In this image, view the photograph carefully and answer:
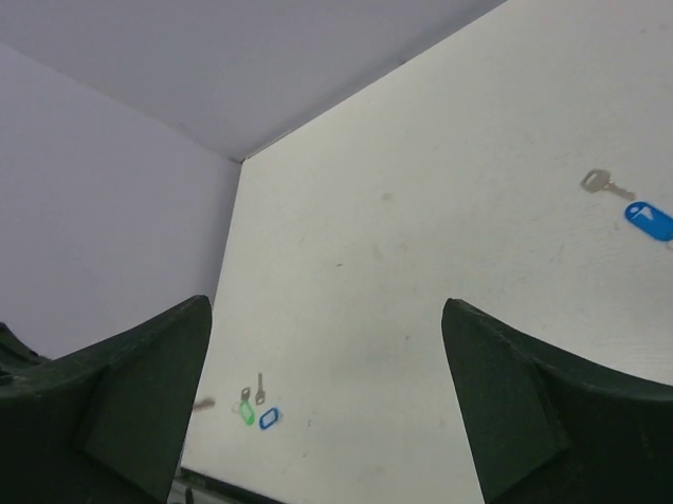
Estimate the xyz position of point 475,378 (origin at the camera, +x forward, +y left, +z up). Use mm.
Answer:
(114, -38, -35)

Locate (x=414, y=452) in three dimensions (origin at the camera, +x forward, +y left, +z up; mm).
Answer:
(465, -87, -225)

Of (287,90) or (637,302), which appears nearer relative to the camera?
(637,302)

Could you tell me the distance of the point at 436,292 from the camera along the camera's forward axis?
1.679 feet

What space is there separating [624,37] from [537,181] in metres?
0.18

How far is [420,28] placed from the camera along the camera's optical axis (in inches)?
26.15

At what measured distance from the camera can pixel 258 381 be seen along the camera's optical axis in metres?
0.71

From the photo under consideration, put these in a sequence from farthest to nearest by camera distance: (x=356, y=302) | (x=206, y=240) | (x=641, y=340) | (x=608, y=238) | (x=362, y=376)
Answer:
(x=206, y=240)
(x=356, y=302)
(x=362, y=376)
(x=608, y=238)
(x=641, y=340)

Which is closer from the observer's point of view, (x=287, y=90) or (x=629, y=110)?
(x=629, y=110)

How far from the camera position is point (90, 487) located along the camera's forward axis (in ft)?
0.24

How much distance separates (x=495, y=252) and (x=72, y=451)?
464mm

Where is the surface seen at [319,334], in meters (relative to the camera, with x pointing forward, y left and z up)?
(0.643, 0.027, -0.127)

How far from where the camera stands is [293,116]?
904mm

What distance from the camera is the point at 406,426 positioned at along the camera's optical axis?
48.2 cm

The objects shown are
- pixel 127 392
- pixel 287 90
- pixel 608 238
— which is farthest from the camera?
pixel 287 90

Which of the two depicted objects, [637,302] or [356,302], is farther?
[356,302]

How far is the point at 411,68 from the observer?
69.5 centimetres

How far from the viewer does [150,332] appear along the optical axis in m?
0.10

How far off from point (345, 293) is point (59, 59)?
2.414ft

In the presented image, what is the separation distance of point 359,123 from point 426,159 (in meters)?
0.20

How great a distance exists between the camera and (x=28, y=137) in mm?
773

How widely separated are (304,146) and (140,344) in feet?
2.65

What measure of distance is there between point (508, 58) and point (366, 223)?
0.30m
